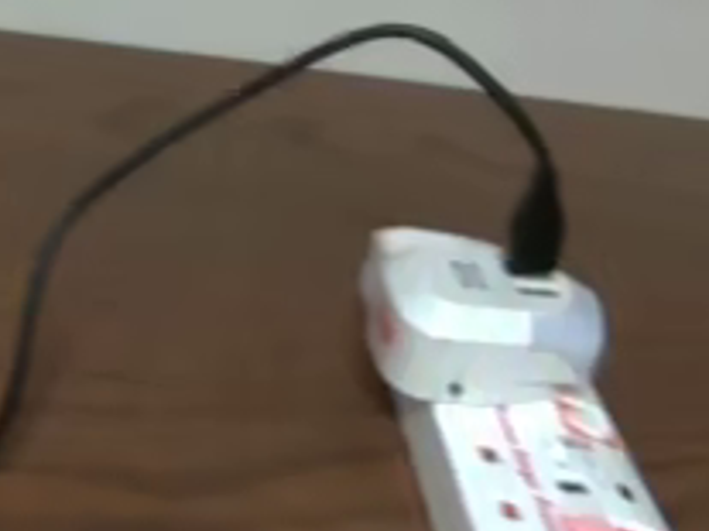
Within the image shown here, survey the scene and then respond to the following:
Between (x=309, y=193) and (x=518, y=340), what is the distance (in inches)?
6.73

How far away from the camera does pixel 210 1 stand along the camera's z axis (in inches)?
22.85

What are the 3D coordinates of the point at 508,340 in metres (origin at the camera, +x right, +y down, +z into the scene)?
(0.043, 0.022, 0.337)

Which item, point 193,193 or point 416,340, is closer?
point 416,340

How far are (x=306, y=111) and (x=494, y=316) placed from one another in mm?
241

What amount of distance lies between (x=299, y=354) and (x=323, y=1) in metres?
0.264

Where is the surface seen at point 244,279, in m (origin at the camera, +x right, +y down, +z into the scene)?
(-0.042, 0.005, 0.421)

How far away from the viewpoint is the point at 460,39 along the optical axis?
2.020 feet

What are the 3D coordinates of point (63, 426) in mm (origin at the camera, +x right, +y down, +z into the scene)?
(-90, 50, 337)

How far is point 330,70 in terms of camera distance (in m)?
0.602

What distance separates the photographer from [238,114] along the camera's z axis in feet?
1.762

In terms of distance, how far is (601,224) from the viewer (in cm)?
52.6

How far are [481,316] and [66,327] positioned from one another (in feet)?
0.462

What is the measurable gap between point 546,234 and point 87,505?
0.514 feet

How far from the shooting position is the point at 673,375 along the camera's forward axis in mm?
437

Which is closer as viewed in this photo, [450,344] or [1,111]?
[450,344]

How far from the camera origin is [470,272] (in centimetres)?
35.0

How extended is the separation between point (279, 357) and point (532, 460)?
98mm

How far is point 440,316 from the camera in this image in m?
0.334

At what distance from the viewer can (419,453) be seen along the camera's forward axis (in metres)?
0.352
